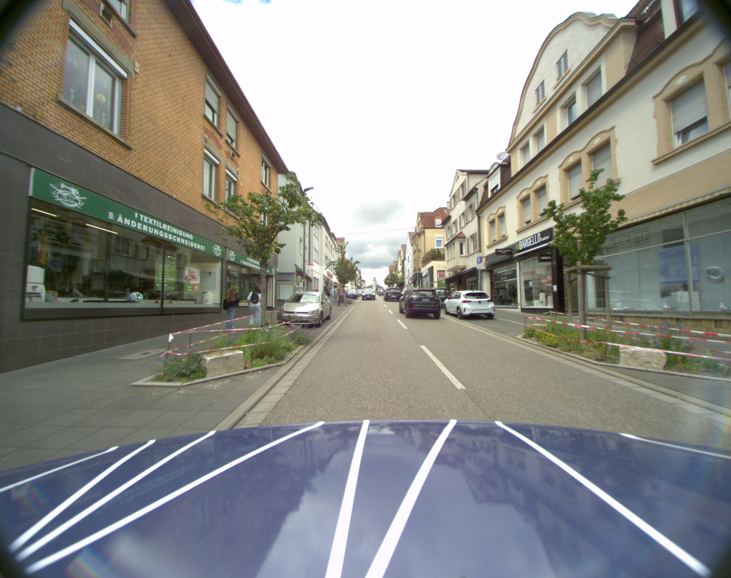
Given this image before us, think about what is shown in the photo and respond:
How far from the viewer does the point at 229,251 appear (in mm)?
11630

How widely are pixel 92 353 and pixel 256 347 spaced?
13.5ft

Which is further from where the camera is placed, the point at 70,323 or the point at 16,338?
the point at 70,323

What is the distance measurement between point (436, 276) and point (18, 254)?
36292mm

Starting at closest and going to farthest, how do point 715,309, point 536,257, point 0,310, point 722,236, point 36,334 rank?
1. point 0,310
2. point 36,334
3. point 722,236
4. point 715,309
5. point 536,257

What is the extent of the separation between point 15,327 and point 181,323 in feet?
13.5

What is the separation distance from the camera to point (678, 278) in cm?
815

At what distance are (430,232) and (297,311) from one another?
3837cm

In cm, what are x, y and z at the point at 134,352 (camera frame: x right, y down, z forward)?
(-590, 152, 651)

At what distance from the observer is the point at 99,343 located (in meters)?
6.04

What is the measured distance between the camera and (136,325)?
7042 mm

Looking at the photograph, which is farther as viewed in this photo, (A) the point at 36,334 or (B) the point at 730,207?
(B) the point at 730,207

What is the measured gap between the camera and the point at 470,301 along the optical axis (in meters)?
12.6

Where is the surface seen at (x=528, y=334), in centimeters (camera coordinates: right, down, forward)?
(500, 132, 793)

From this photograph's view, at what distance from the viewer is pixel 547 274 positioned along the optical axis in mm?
15604

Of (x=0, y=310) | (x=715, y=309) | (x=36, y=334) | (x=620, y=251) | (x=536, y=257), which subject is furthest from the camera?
(x=536, y=257)

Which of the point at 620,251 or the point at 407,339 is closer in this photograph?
the point at 407,339

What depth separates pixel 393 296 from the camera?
29280 millimetres

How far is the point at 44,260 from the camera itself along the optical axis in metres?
5.93

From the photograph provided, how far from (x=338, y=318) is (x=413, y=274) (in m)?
42.8

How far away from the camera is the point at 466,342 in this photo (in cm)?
808

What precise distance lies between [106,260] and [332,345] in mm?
6275

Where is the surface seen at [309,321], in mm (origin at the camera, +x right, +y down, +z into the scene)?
(-2234, 1124, 9967)
